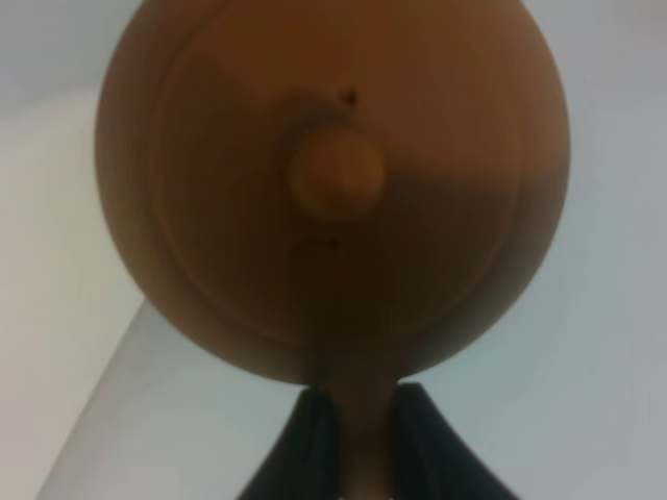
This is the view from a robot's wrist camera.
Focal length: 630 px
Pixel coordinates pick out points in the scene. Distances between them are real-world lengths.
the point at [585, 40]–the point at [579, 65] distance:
0.01m
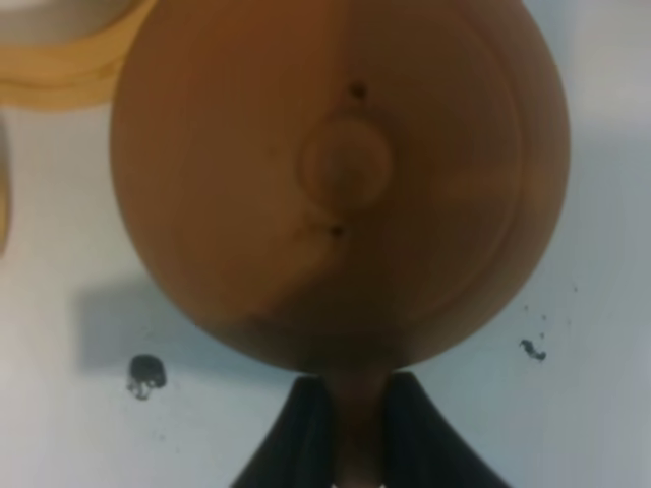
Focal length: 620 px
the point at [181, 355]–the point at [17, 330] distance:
0.04m
